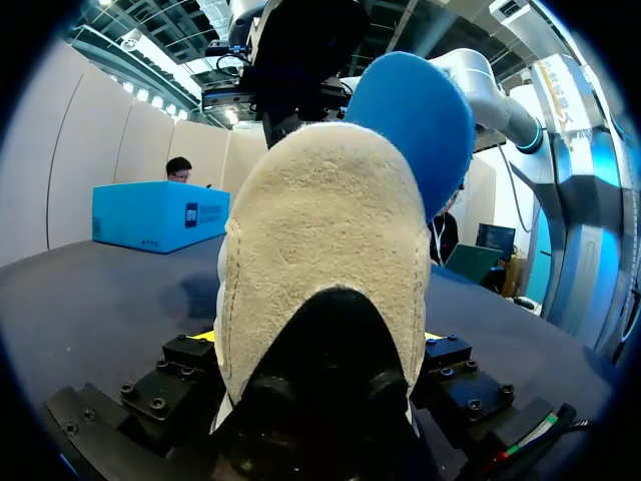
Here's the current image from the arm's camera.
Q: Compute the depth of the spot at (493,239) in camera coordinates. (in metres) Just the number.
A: 1.831
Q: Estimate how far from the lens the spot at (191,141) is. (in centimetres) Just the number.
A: 196.4
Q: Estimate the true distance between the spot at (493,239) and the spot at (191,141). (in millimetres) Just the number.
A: 3706
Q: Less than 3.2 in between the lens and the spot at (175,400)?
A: Yes
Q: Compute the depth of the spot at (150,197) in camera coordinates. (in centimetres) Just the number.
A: 30.7
